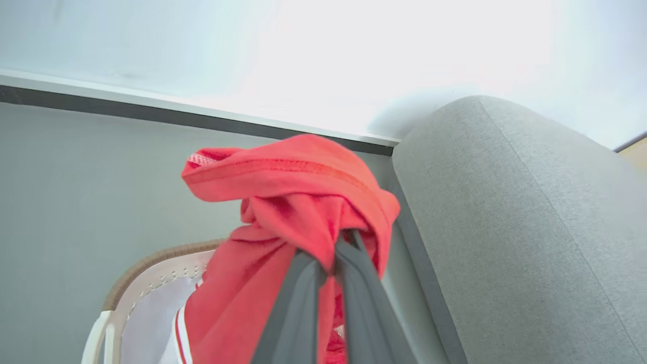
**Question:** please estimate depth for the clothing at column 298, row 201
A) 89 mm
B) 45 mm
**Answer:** A

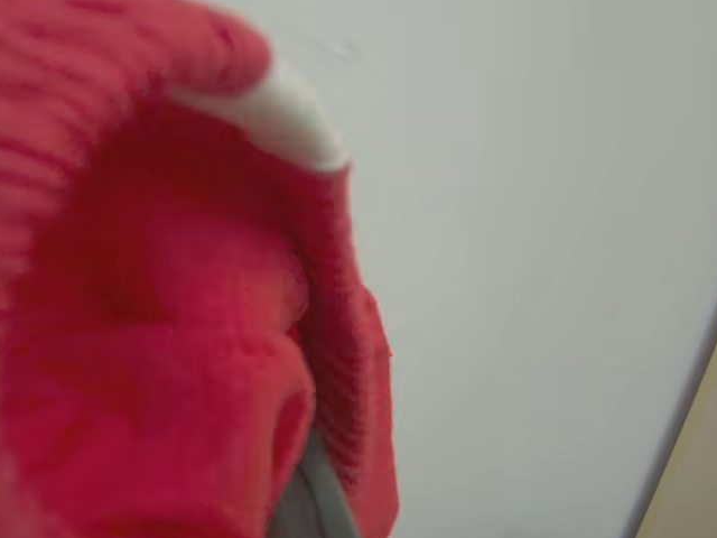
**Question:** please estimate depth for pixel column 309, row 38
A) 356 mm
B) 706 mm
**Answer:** A

